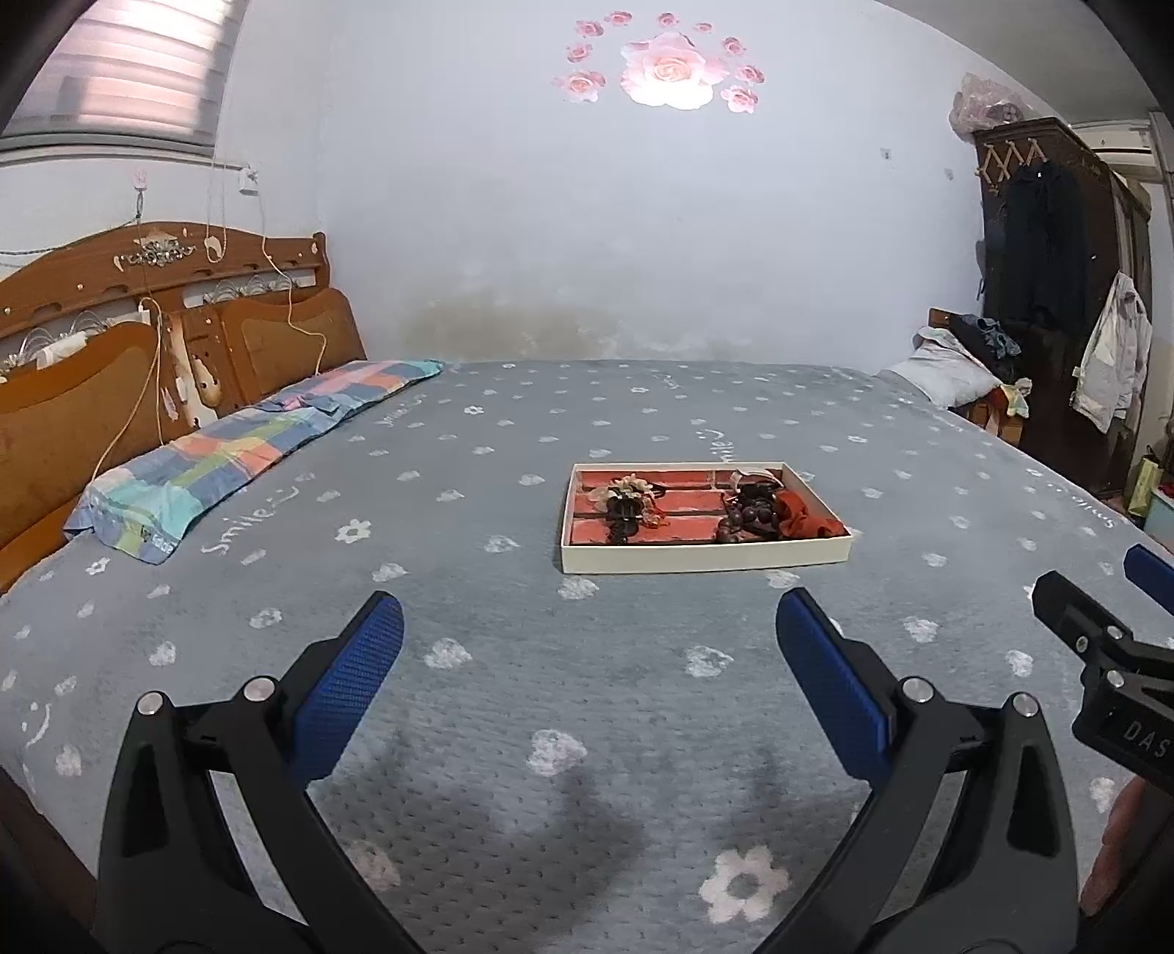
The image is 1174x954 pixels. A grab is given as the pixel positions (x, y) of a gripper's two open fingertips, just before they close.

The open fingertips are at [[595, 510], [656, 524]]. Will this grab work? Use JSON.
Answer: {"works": true}

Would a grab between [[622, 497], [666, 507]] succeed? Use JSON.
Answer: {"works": false, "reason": "off_balance"}

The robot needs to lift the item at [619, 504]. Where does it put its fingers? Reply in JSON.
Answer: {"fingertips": [[603, 511], [649, 522]]}

